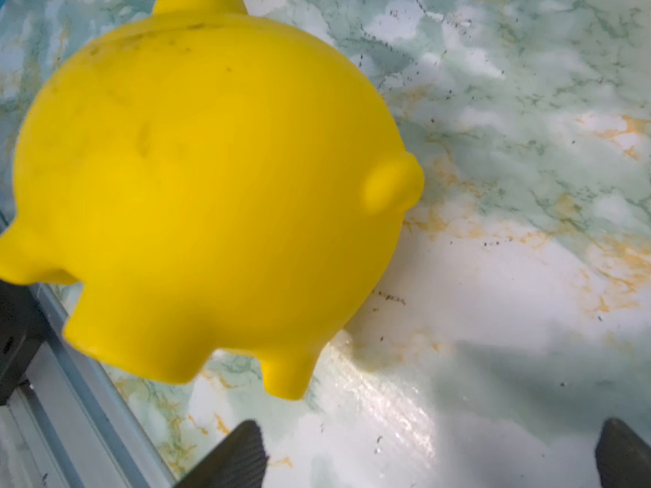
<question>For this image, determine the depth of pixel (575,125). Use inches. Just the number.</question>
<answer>5.1</answer>
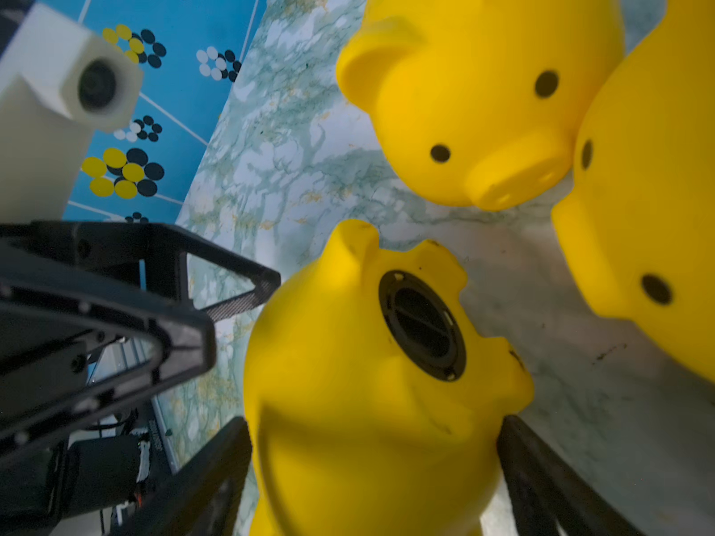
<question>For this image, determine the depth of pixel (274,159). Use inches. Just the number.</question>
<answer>12.9</answer>
